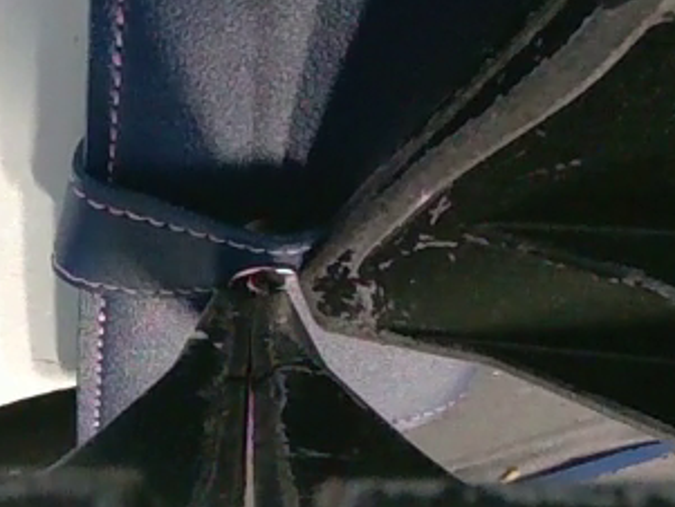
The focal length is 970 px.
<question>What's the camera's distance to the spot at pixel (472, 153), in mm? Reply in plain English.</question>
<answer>The distance between the lens and the spot at pixel (472, 153) is 105 mm.</answer>
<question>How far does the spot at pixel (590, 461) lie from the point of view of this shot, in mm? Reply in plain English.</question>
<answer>The depth at the spot at pixel (590, 461) is 254 mm.</answer>
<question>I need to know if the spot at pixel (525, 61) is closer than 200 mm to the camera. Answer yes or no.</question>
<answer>Yes</answer>
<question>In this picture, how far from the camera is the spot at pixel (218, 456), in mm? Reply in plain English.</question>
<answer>Along the camera's viewing axis, the spot at pixel (218, 456) is 86 mm out.</answer>
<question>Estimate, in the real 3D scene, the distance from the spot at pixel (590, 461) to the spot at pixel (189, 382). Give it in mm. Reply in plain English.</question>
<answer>Taking depth into account, the spot at pixel (590, 461) and the spot at pixel (189, 382) are 172 mm apart.</answer>
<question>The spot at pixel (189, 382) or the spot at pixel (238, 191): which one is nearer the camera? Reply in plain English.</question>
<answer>The spot at pixel (189, 382) and the spot at pixel (238, 191) differ in depth, and the closer of them is the spot at pixel (189, 382).</answer>
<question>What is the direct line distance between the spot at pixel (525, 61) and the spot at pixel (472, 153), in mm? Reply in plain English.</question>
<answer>Measured in 3D, the distance from the spot at pixel (525, 61) to the spot at pixel (472, 153) is 11 mm.</answer>
